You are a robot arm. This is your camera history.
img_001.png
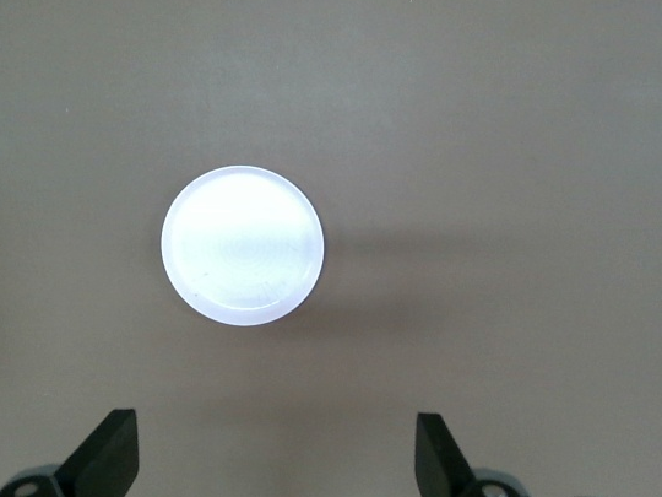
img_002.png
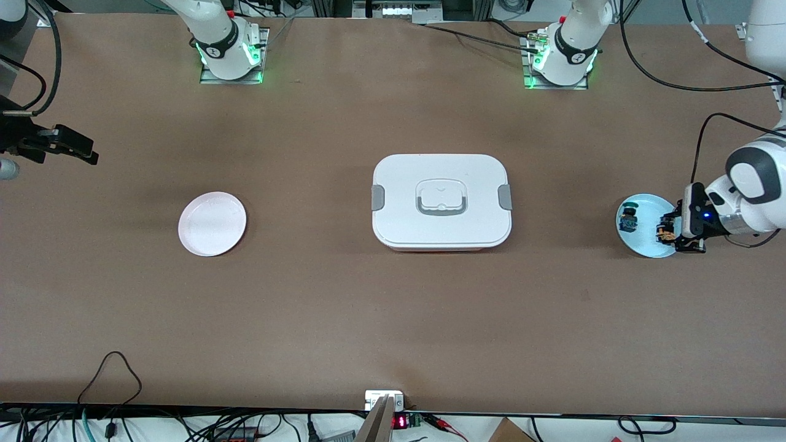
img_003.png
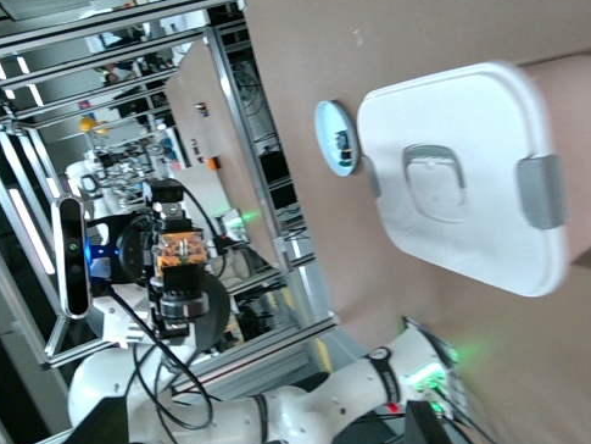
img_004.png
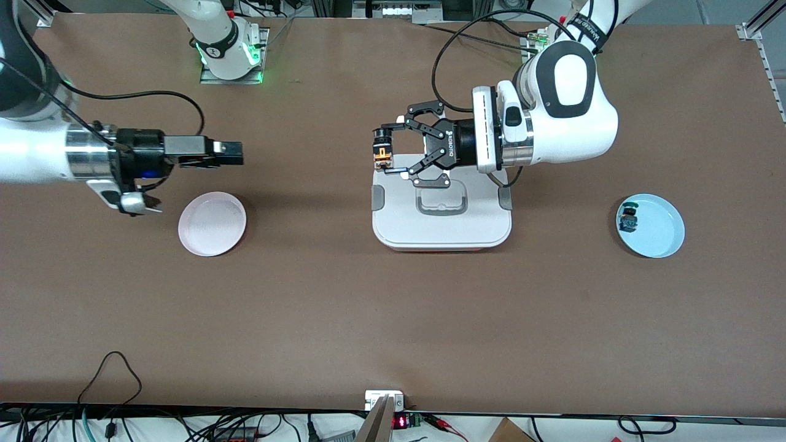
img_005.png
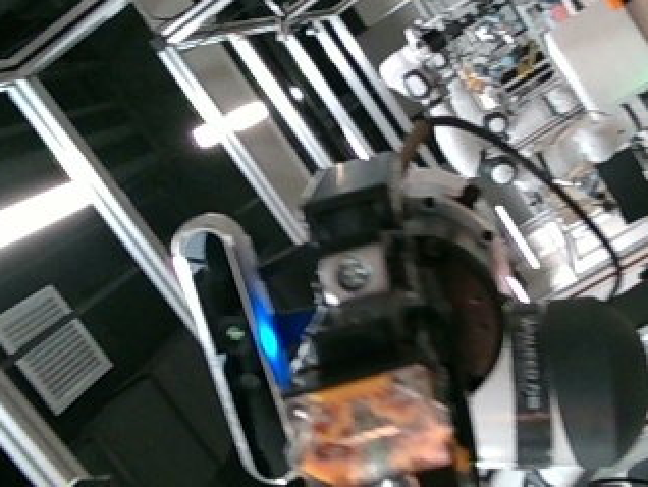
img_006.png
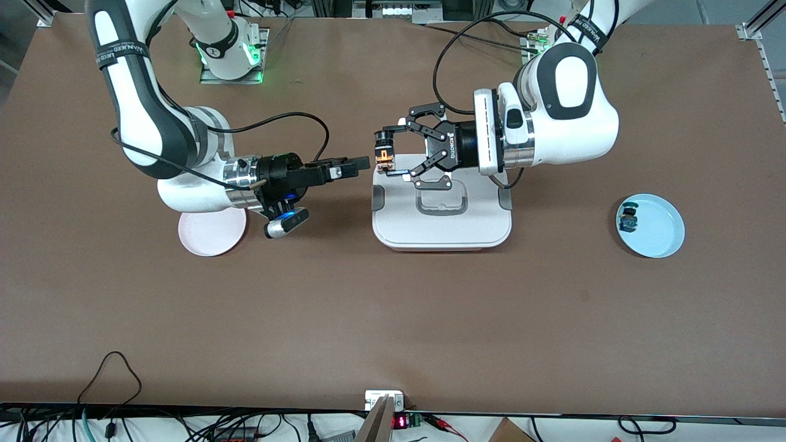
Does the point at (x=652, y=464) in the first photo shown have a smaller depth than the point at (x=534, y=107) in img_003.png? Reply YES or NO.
NO
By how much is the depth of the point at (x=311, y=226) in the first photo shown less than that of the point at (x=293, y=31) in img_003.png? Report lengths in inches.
25.5
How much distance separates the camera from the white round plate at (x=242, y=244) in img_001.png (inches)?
21.6
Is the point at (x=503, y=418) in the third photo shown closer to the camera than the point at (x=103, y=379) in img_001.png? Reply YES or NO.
NO
